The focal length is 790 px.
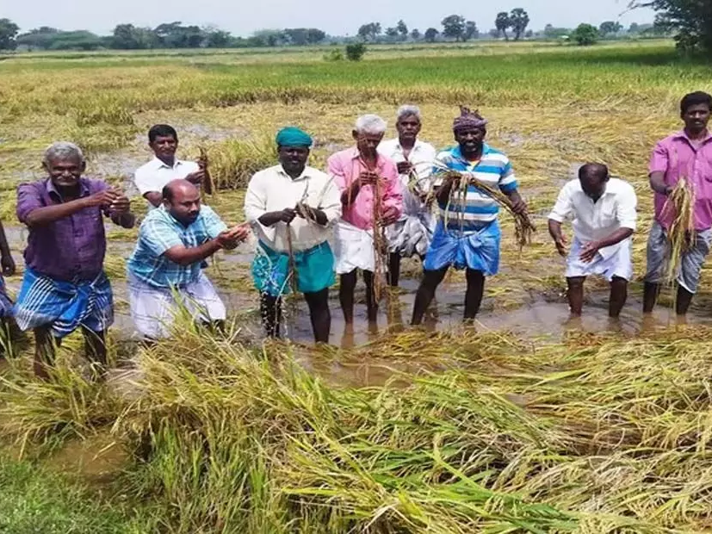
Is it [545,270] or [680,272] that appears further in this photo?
[545,270]

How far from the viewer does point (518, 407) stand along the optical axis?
323 centimetres

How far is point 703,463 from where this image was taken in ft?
9.34

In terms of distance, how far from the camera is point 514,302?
5678 mm

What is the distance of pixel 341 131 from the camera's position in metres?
15.2

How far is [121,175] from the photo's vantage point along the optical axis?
1130 centimetres

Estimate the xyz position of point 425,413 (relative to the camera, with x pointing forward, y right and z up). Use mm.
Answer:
(3097, 275, -578)

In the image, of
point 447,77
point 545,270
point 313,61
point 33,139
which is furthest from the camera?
point 313,61

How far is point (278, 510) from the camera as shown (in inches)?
107

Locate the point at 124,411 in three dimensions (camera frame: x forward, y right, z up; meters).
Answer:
(3.50, -1.02, -0.64)

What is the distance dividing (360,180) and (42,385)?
2032mm

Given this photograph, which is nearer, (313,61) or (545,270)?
(545,270)

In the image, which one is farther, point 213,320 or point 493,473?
point 213,320

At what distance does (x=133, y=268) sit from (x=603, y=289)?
350 centimetres

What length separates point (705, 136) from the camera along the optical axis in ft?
15.3

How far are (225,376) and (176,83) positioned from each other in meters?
26.4

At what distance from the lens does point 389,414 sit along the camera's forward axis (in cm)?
314

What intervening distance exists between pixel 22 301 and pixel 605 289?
4.00 m

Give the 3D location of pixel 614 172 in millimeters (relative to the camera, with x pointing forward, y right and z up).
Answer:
(9908, 3267, 1192)

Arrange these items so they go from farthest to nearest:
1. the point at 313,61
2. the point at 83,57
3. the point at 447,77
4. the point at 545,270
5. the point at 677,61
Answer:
1. the point at 83,57
2. the point at 313,61
3. the point at 677,61
4. the point at 447,77
5. the point at 545,270

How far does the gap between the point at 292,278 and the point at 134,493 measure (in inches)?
63.0

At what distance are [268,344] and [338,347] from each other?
0.92 m

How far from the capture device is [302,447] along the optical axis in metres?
2.94
